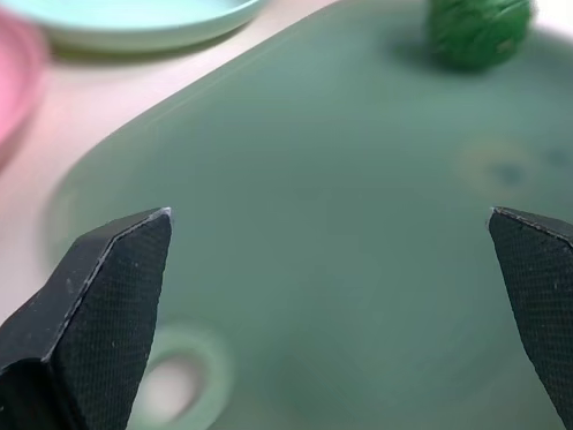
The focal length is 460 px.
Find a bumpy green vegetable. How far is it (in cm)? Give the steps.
Pixel: (480, 14)
Endpoints: (426, 16), (533, 16)
Span in the image = 533 − 426 = 107 px
True span ≈ 5.6 cm
Depth = focal length × true span ÷ span in the image = 460 × 5.6 ÷ 107 = 24.1 cm
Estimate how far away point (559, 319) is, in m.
0.074
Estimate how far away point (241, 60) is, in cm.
26.4
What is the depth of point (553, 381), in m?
0.077
